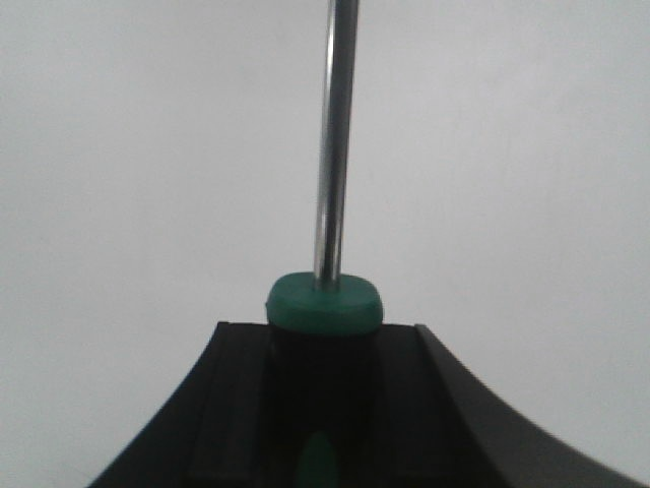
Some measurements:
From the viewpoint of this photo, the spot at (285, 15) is 10.1 in away.
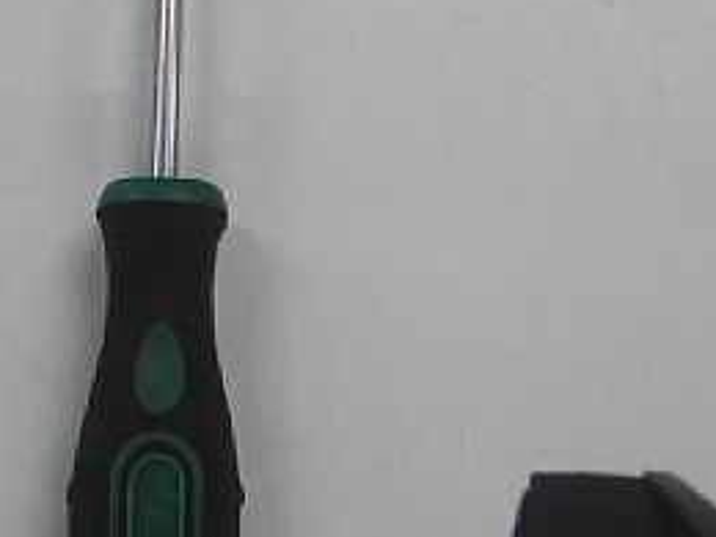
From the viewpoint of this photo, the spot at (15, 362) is 10.6 in away.
